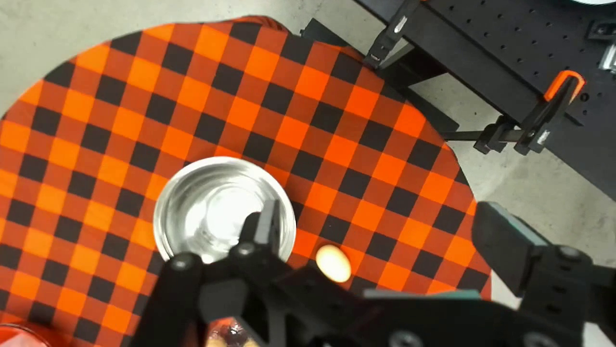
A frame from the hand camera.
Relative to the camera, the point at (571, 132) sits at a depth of 44.3 cm.
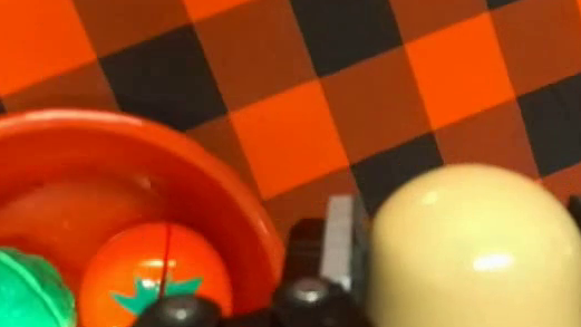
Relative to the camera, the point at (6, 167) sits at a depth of 30.8 cm.
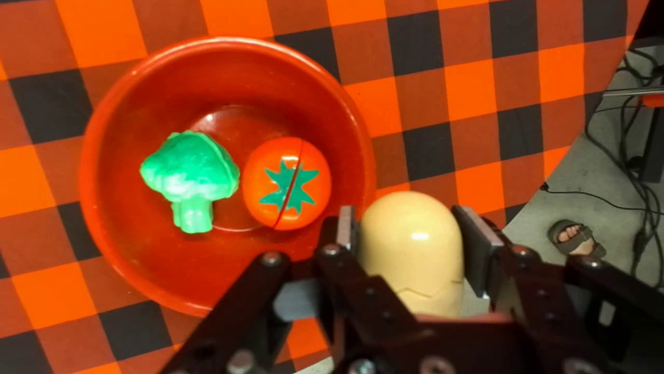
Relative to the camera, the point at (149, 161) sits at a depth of 22.1 cm.
